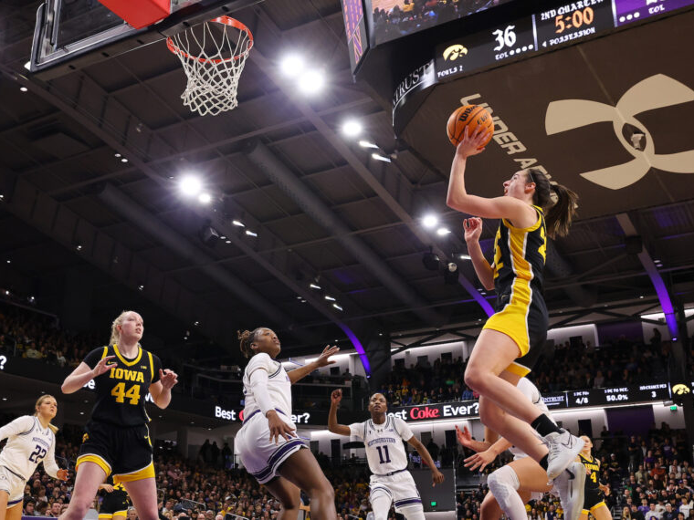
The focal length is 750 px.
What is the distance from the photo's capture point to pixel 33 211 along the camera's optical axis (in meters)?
26.2

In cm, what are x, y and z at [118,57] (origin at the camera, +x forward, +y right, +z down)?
(1986, -615, -544)

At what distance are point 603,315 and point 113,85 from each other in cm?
2556

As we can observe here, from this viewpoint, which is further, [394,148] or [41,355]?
[41,355]

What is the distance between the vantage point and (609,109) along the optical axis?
10.9 meters

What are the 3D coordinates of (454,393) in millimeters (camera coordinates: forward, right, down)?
(35375, 5007, 6262)

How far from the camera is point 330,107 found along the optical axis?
66.4 feet

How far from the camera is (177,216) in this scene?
92.0 feet

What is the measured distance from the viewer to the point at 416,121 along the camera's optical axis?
35.1 feet

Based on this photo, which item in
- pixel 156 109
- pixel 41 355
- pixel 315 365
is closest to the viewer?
pixel 315 365

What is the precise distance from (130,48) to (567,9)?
501cm

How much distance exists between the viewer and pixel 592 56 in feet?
31.5

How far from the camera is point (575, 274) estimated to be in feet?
101

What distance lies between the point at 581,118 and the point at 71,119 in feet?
54.7

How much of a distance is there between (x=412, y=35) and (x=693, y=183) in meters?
6.19

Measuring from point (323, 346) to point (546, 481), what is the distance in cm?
3340

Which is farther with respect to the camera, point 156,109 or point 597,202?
point 156,109

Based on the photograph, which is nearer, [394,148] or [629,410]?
[394,148]

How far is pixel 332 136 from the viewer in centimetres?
2084

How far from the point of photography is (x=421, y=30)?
9004 millimetres

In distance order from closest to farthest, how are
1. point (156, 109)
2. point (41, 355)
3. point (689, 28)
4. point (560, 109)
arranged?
point (689, 28)
point (560, 109)
point (156, 109)
point (41, 355)

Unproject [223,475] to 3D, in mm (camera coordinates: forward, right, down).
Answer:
(31037, -5166, 9015)

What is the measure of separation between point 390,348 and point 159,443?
12.4 metres
